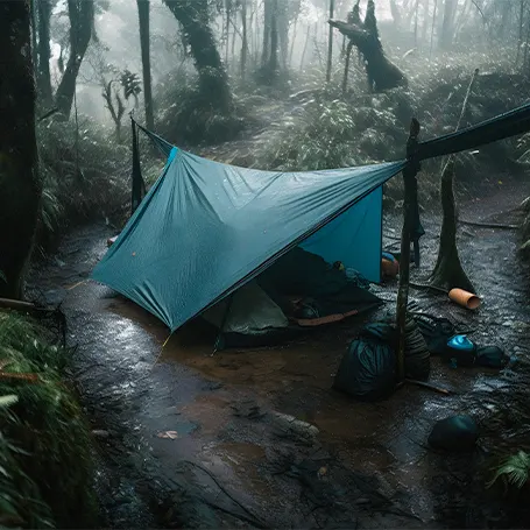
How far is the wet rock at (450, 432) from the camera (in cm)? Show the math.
Edges: (429, 434), (479, 434)
Real size ≈ 37.3 cm
Size in the image = 479 - 429 = 50 px
Focal length ≈ 520 px
Distance from the camera = focal length * real size / size in the image = 520 * 37.3 / 50 = 387.9 cm
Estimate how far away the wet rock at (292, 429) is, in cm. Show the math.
Edges: (271, 419), (319, 433)
Real size ≈ 39.7 cm
Size in the image = sqrt((319 - 271)^2 + (433 - 419)^2) = 50 px
Distance from the camera = focal length * real size / size in the image = 520 * 39.7 / 50 = 412.9 cm
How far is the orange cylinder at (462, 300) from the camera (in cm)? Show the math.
Edges: (448, 292), (480, 305)
Real size ≈ 43.1 cm
Size in the image = sqrt((480 - 448)^2 + (305 - 292)^2) = 35 px
Distance from the camera = focal length * real size / size in the image = 520 * 43.1 / 35 = 640.3 cm
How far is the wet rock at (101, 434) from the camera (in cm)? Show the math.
Edges: (91, 431), (109, 434)
Real size ≈ 13.8 cm
Size in the image = sqrt((109 - 91)^2 + (434 - 431)^2) = 18 px
Distance from the camera = focal length * real size / size in the image = 520 * 13.8 / 18 = 398.7 cm
